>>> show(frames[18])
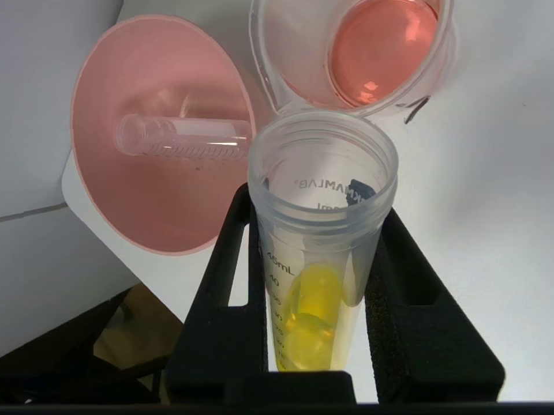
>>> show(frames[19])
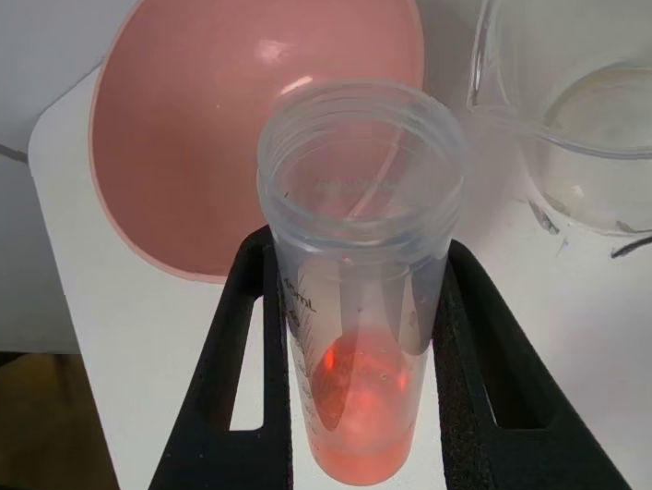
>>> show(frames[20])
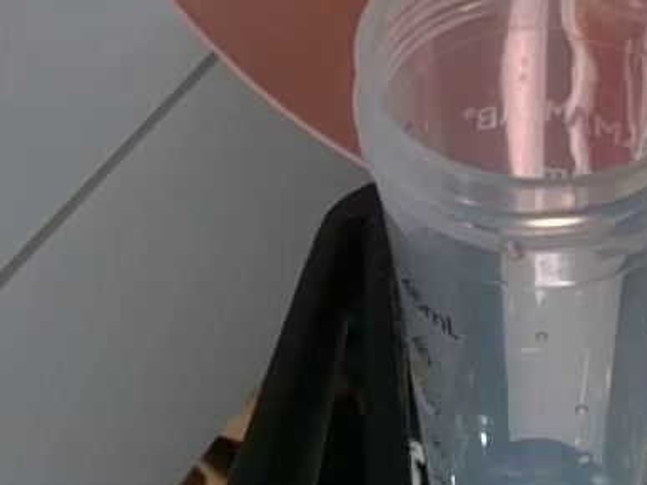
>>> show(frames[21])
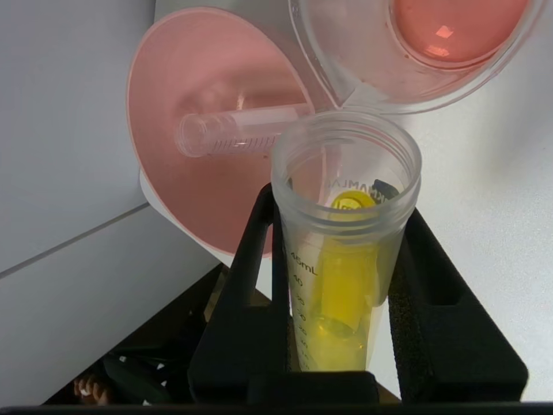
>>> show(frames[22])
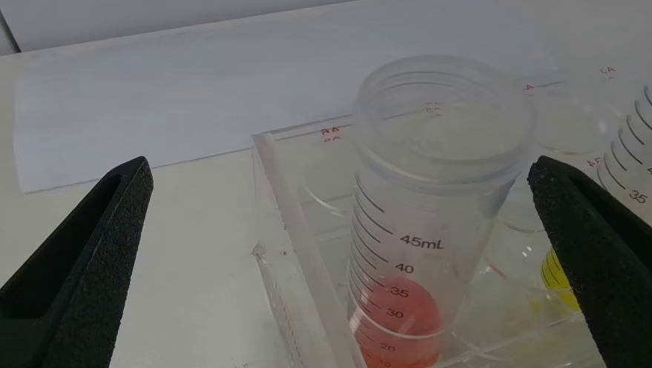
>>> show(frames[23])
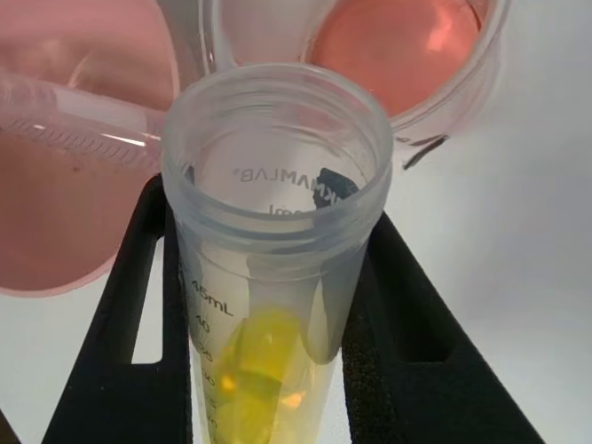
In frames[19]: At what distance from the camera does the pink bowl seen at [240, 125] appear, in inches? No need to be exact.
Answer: About 12 inches.
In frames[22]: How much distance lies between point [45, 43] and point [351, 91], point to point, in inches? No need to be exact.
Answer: Approximately 7 inches.
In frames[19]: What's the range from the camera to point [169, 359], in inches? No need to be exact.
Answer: 12 inches, roughly.
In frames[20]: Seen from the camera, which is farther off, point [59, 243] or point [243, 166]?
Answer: My answer is point [243, 166].
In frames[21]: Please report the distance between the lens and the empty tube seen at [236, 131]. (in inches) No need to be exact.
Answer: About 10 inches from the camera.
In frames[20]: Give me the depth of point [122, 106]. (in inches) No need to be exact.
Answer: That's 17 inches.
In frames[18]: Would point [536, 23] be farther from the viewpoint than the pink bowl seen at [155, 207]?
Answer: Nope
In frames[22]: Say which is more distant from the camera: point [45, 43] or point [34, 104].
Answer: Point [45, 43].
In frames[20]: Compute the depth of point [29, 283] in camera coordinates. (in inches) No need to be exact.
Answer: Estimated at 17 inches.
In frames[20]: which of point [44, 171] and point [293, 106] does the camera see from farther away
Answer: My answer is point [44, 171].
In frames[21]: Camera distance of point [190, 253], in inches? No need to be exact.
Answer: Roughly 28 inches.
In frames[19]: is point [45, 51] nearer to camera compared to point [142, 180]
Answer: Nope
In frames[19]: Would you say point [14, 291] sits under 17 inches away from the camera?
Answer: Nope
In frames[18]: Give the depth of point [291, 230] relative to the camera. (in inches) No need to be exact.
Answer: Its depth is about 4 inches.
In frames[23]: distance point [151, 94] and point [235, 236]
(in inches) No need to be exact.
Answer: They're about 8 inches apart.
